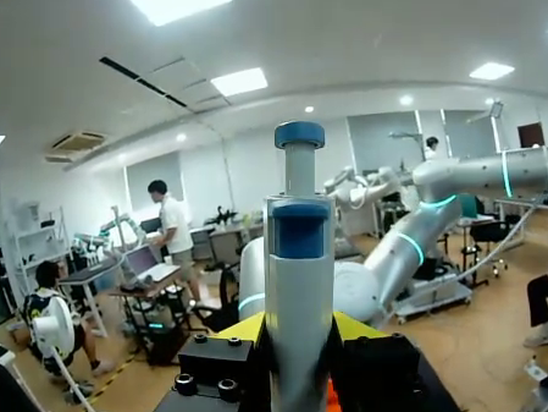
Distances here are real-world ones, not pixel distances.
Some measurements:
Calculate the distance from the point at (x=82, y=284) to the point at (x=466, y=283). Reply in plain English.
The 3D distance between the point at (x=82, y=284) and the point at (x=466, y=283) comes to 13.8 feet.
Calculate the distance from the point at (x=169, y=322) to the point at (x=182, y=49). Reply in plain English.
The 3D distance between the point at (x=169, y=322) and the point at (x=182, y=49) comes to 8.6 feet.
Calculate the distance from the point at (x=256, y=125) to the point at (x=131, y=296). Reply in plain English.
The 3D distance between the point at (x=256, y=125) and the point at (x=131, y=296) comes to 12.6 feet.
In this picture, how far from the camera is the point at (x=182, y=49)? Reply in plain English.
The point at (x=182, y=49) is at a depth of 6.2 feet.
